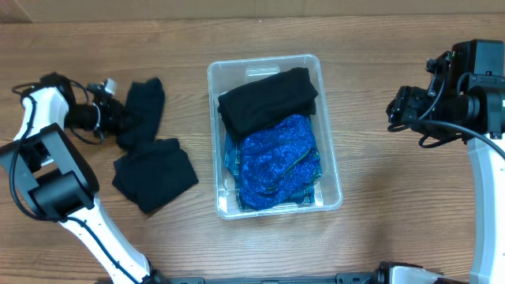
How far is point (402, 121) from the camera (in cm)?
59.5
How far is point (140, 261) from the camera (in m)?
0.677
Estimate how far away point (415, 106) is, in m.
0.595
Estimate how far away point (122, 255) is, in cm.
63.2
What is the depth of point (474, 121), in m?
0.439
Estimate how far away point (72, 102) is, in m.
0.742
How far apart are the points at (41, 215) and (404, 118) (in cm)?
59.2
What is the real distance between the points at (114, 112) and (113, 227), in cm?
29.0
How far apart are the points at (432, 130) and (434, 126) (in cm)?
2.3
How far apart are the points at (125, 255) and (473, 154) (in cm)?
56.4
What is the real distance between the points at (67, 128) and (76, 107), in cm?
4.8
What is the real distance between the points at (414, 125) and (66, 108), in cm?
63.6
